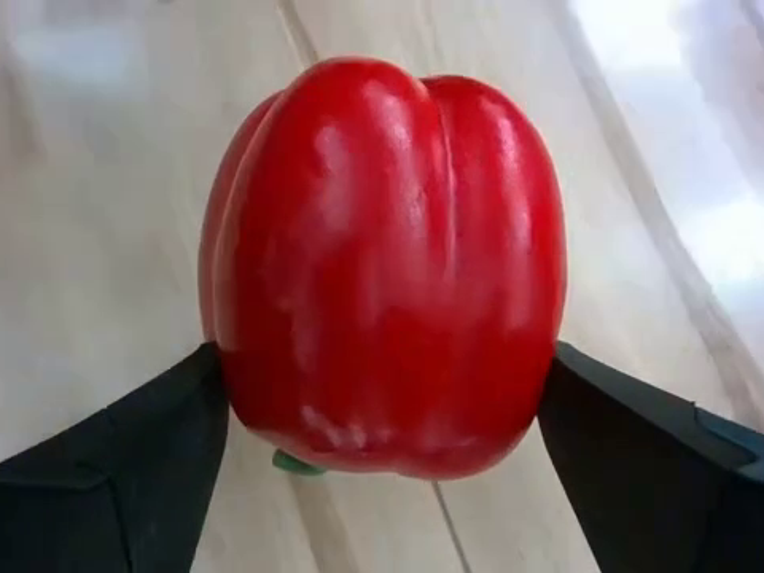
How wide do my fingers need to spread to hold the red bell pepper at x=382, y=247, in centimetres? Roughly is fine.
Best guess: 7cm.
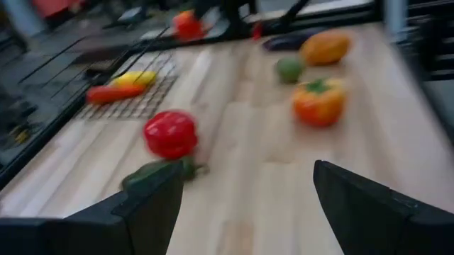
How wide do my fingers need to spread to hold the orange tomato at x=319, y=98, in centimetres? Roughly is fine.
Best guess: 7cm.
